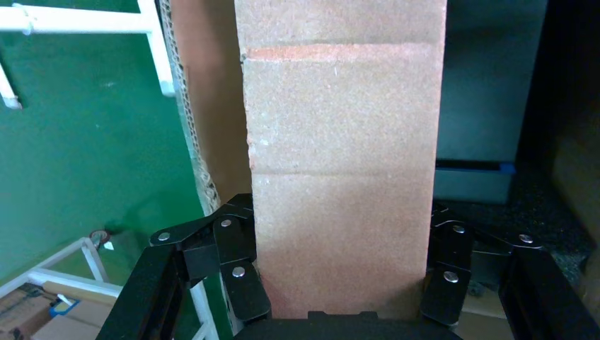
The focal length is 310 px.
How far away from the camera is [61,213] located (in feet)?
4.66

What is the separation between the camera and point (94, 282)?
105.1cm

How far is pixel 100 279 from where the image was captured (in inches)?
51.78

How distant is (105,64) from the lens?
1021 mm

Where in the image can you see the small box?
(342, 177)

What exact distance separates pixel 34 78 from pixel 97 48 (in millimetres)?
353

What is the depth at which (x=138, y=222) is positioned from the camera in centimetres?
131.0

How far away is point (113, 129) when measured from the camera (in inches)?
44.53

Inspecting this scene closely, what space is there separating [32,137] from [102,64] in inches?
22.32

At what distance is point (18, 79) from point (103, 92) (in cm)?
40.5

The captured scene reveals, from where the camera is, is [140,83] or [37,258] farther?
[37,258]

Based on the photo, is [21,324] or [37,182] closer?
[21,324]

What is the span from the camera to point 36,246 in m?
1.54

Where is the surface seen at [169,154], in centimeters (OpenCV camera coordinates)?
(-47.3, -7.1, 110.7)

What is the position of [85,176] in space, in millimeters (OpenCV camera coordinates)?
(-900, 12, 1279)

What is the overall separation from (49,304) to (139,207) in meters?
0.42

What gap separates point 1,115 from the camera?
1279mm

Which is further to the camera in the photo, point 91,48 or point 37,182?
point 37,182
